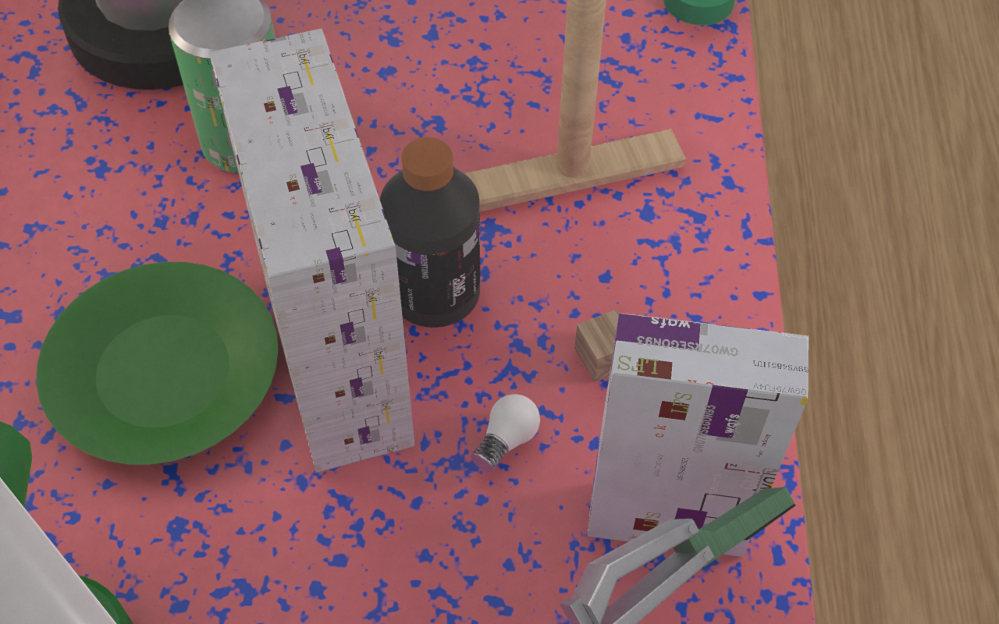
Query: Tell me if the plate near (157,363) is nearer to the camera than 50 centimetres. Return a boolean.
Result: false
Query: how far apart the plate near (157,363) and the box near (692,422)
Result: about 36.8 centimetres
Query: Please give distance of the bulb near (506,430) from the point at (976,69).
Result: about 163.6 centimetres
